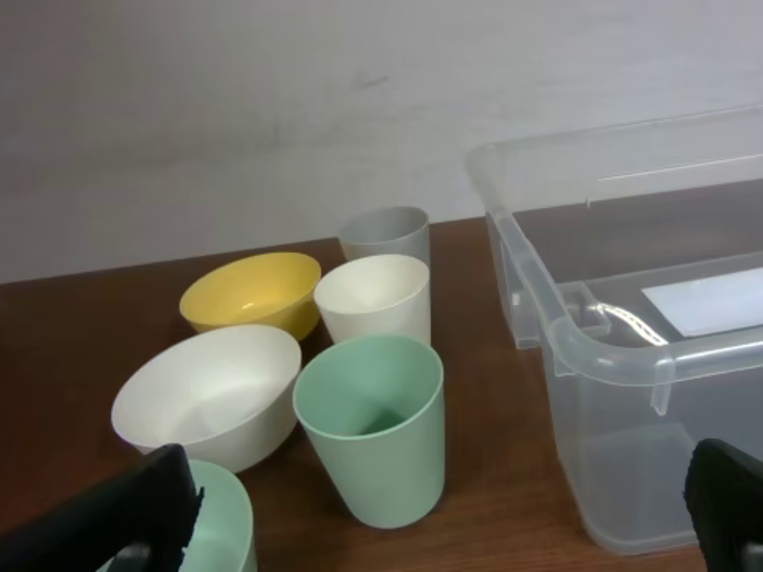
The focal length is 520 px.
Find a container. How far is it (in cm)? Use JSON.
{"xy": [760, 208], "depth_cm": 43.7}
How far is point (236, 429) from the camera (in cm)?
28.8
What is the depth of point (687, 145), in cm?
40.3
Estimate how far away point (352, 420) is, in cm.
29.4
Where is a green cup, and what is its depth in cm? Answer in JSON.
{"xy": [369, 402], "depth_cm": 29.7}
